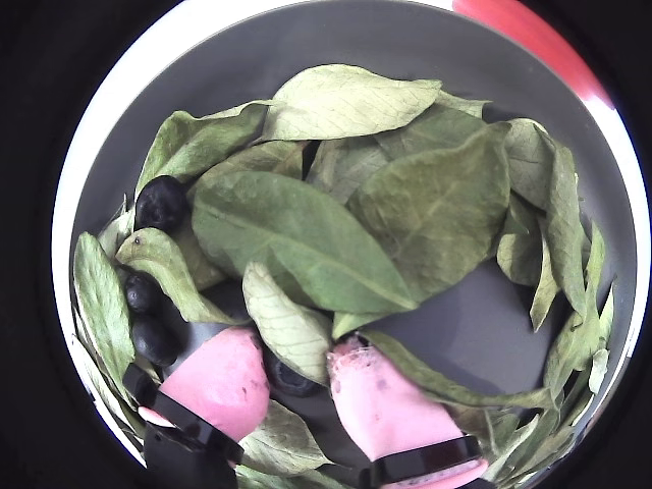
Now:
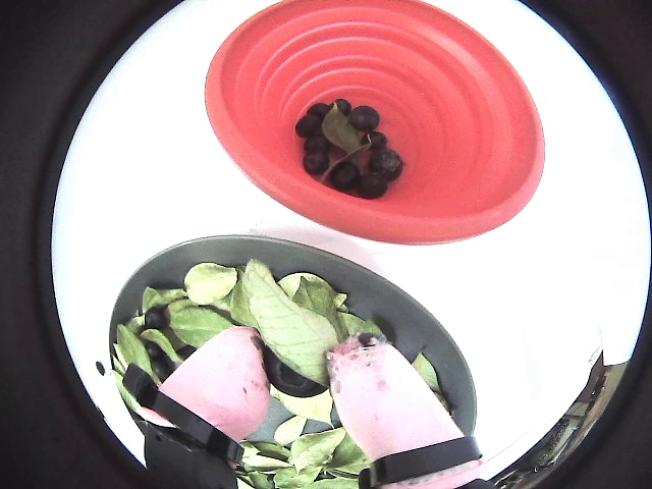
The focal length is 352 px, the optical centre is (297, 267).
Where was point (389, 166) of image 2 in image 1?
out of view
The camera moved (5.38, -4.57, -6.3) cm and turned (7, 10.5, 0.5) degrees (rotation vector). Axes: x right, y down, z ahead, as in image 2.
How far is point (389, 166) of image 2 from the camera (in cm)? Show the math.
In image 1: out of view, so can't triangulate
Depth by eye ≈ 18.9 cm
